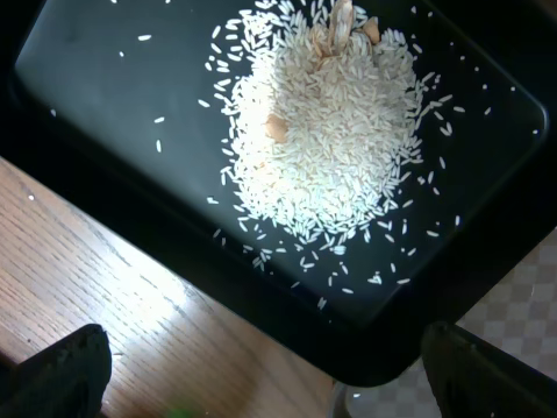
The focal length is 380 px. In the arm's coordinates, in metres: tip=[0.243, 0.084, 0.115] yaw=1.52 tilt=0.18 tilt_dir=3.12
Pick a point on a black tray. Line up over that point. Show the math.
Black tray: pixel (522, 174)
Where the gripper would land: (263, 210)
Offset right in the picture ~ 0.140 m
Offset up in the picture ~ 0.022 m
Picture right, in the arm's axes = (cos(yaw), sin(yaw)) = (cos(1.52), sin(1.52)) = (0.051, 0.999)
Picture up, in the arm's axes = (-sin(yaw), cos(yaw)) = (-0.999, 0.051)
Move = offset right * picture right + offset up * picture up = 0.140 * (0.051, 0.999) + 0.022 * (-0.999, 0.051) = (-0.015, 0.141) m
Target = tip + move = (0.243, 0.084) + (-0.015, 0.141) = (0.228, 0.225) m
Distance to move = sqrt((-0.015)**2 + 0.141**2) = 0.142 m
Already lined up (within 0.02 m)? 0.142 >= 0.02, so no
